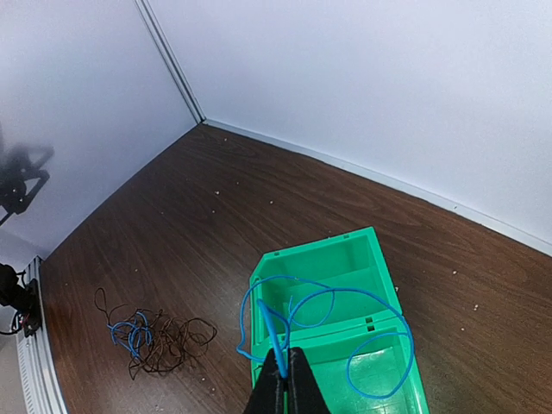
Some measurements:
**please estimate depth for the surface at 120,155
I need it in cm.**
81.0 cm.

**please estimate depth for the surface at 461,373
I need it in cm.**
25.7 cm.

**please estimate depth for the surface at 339,310
I need it in cm.**
36.4 cm.

**please estimate depth for the surface at 145,324
I need it in cm.**
43.1 cm.

**please estimate depth for the surface at 83,233
I need it in cm.**
69.3 cm.

